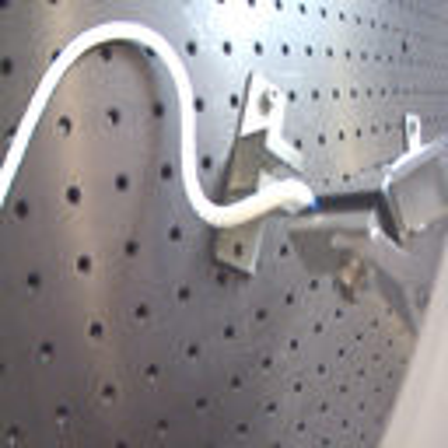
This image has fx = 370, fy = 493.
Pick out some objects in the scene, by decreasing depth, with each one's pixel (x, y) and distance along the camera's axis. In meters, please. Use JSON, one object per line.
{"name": "metal bracket", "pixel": [260, 148], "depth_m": 0.197}
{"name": "perforated metal pegboard", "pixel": [120, 327], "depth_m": 0.172}

